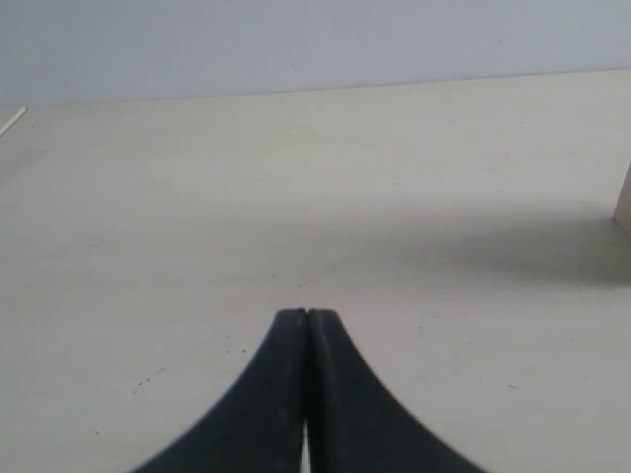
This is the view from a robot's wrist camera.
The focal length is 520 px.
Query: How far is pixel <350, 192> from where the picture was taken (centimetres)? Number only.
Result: 47.1
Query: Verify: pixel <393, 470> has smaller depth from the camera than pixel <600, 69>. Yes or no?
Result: Yes
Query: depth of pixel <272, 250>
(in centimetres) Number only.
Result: 41.2
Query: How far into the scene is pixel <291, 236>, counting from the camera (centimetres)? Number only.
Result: 42.5
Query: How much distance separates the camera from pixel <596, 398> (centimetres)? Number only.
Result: 30.0
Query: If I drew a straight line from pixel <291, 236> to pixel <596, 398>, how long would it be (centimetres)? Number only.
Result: 23.3
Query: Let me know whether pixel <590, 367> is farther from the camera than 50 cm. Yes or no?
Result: No
